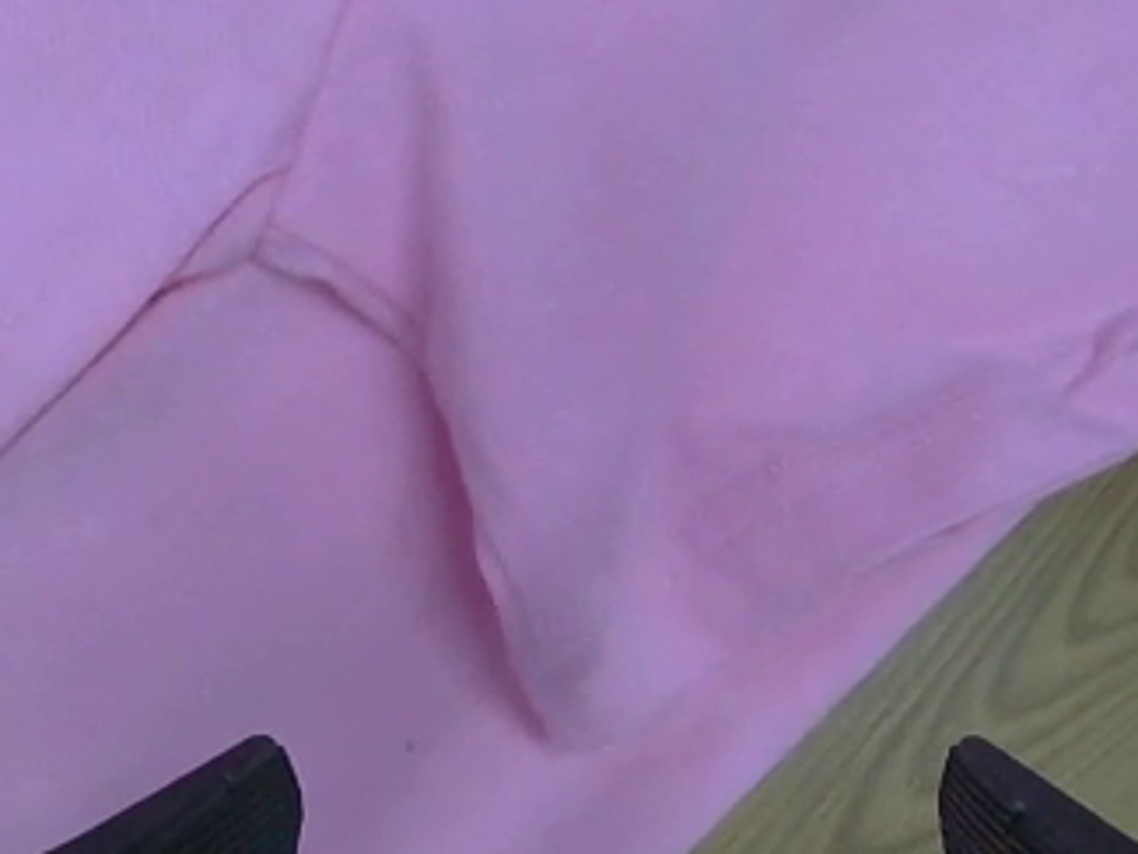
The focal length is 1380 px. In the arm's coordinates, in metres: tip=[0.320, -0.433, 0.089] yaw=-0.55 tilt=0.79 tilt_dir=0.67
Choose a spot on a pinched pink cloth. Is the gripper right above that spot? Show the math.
Pinched pink cloth: at (421, 260)
Going straight down, the gripper lands at: (506, 675)
Gap right in the image ≈ -0.010 m
Gap up in the image ≈ 0.058 m
Image right, in the arm's axes = (cos(yaw), sin(yaw)) = (cos(-0.55), sin(-0.55)) = (0.853, -0.523)
Image up, in the arm's axes = (-sin(yaw), cos(yaw)) = (0.523, 0.853)
Move = gap right × image right + gap up × image up = -0.010 × (0.853, -0.523) + 0.058 × (0.523, 0.853) = (0.022, 0.055) m
Target = tip + move = (0.320, -0.433) + (0.022, 0.055) = (0.342, -0.378) m
Distance to move = √(0.022² + 0.055²) = 0.059 m
Lined up (within 0.02 m)? 0.059 ≥ 0.02, so no
